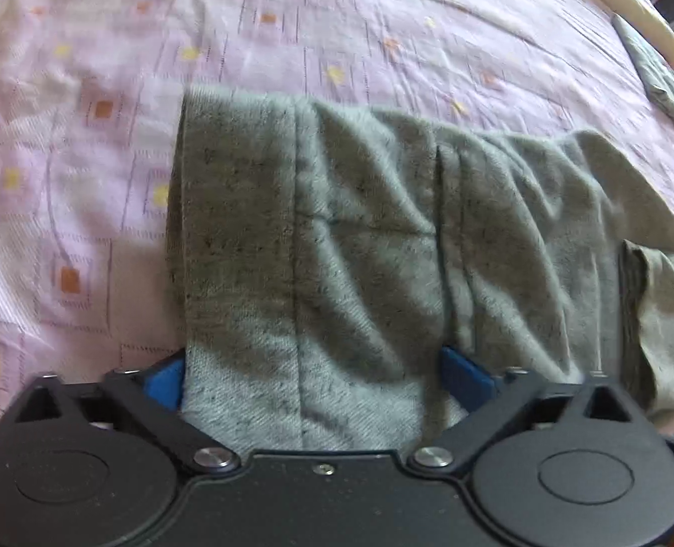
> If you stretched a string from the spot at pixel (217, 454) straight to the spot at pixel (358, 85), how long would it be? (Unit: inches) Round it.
8 in
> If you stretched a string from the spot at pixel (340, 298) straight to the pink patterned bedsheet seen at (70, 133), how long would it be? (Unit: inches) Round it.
6 in
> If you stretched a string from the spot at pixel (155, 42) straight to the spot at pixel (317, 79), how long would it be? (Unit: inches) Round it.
4 in
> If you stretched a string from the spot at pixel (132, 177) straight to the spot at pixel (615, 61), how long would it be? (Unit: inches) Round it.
24 in
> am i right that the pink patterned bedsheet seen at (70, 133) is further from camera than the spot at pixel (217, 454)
Yes
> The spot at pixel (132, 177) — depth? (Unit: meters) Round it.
0.14 m
